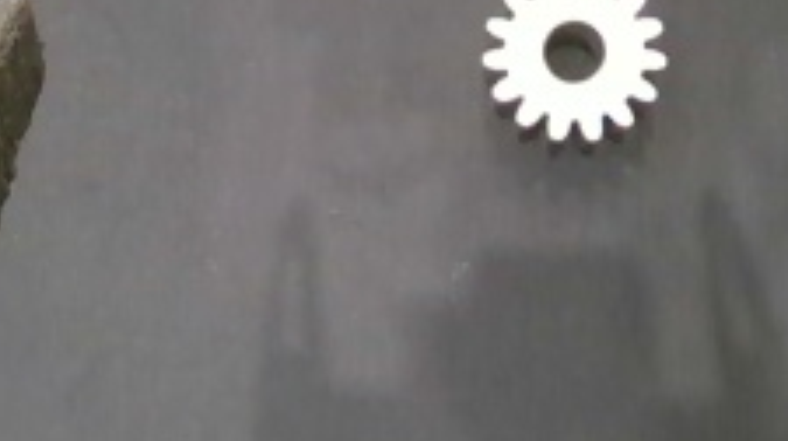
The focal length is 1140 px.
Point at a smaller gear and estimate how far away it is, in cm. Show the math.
Pixel: (572, 61)
Edges: (503, 44), (667, 62)
Span in pixels = √((667 - 503)² + (62 - 44)²) = 165 px
True span ≈ 3.9 cm
Depth = focal length × true span / span in pixels = 1140 × 3.9 / 165 = 26.9 cm
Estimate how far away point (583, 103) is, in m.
0.268
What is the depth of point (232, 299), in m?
0.293
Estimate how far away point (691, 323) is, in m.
0.281
